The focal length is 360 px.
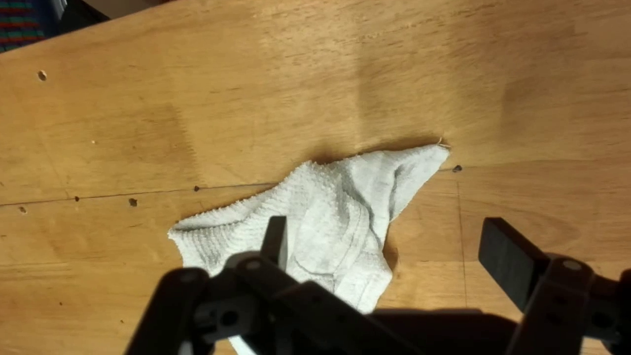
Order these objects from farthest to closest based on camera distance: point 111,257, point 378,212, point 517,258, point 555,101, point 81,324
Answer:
1. point 81,324
2. point 111,257
3. point 378,212
4. point 555,101
5. point 517,258

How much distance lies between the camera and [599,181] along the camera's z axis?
22.2 cm

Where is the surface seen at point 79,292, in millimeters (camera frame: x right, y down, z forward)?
(-284, 135, 433)

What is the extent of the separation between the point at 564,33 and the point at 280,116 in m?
0.179

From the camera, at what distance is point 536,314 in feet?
0.282

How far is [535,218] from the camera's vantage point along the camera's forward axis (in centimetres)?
24.3

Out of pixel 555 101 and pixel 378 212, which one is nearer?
pixel 555 101

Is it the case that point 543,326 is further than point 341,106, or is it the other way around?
point 341,106

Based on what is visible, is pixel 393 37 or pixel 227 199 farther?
pixel 227 199

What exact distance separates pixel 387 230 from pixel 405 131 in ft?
0.264

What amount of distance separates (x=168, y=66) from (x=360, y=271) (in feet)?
0.697

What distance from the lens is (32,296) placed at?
1.532 ft

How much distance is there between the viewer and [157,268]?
376 mm

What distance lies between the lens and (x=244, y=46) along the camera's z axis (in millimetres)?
252

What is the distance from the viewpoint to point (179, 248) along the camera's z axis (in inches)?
13.01

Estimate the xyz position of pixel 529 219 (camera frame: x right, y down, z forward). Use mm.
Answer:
(144, 27, 244)

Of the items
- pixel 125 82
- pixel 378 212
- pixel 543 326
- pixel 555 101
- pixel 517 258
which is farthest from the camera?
pixel 125 82

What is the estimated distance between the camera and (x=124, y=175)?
13.20 inches

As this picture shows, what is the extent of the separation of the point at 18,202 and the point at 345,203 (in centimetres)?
37.7

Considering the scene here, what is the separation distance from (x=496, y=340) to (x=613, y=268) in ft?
0.723

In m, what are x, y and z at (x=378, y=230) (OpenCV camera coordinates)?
(0.046, 0.037, 0.265)

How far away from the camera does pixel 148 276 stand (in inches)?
15.13

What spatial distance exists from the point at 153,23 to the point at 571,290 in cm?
29.1
